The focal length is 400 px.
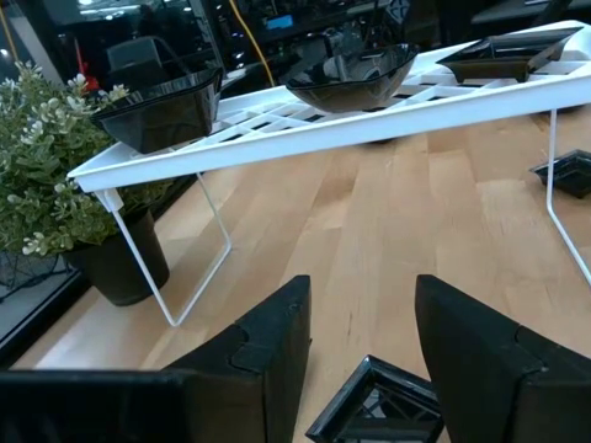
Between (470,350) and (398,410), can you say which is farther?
(398,410)

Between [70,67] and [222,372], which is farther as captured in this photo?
[70,67]

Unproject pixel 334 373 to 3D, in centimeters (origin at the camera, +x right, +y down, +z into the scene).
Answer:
(2.6, 10.1, 26.1)

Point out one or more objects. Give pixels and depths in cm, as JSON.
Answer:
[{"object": "small square plate", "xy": [378, 400], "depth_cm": 22.8}]

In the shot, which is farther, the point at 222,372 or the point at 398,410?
the point at 398,410

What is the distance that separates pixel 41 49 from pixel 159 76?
2.147 meters

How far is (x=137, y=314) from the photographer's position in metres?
0.390

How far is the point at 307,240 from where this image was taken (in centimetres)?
42.0

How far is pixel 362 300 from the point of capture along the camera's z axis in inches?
12.39

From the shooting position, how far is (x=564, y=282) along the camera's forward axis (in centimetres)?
26.7

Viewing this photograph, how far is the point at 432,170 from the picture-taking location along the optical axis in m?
0.478

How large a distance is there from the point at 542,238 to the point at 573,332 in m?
0.105

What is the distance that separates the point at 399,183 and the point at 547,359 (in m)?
0.429

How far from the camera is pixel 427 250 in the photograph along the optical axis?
345 mm

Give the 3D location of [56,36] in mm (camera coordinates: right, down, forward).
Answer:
(-2142, -1665, 3737)

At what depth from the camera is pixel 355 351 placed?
0.895 feet

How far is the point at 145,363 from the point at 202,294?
0.083m

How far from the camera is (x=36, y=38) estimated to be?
144.20 inches
